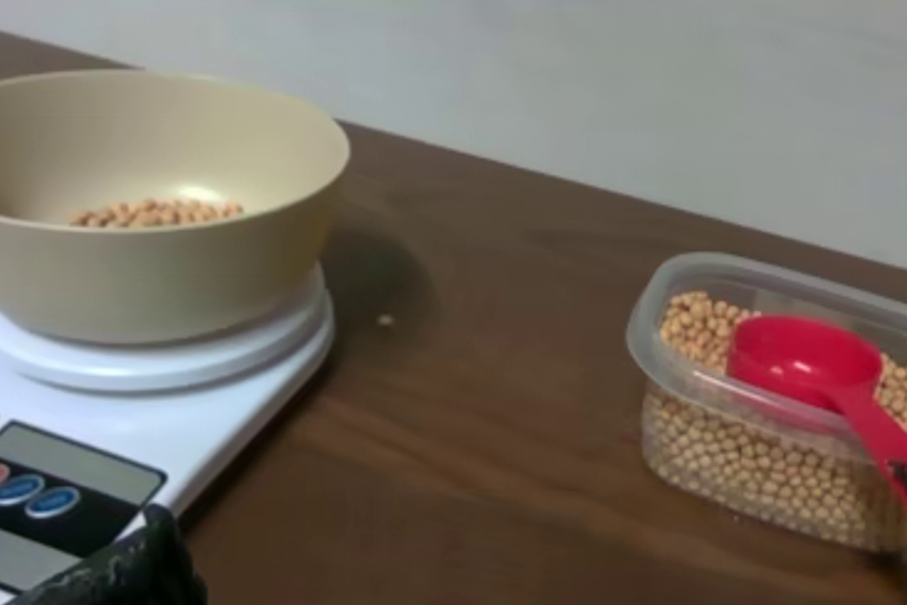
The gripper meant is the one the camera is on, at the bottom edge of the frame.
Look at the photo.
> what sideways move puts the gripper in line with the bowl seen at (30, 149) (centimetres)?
Estimate: 24.9cm left.
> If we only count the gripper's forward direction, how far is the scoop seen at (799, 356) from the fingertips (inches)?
9.5in in the pointing direction.
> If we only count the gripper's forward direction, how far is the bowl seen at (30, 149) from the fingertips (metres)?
0.282m or so.
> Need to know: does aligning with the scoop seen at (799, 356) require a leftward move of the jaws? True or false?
false
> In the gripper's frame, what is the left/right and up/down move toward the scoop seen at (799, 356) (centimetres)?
Move the gripper 9.8cm right and 10.2cm down.
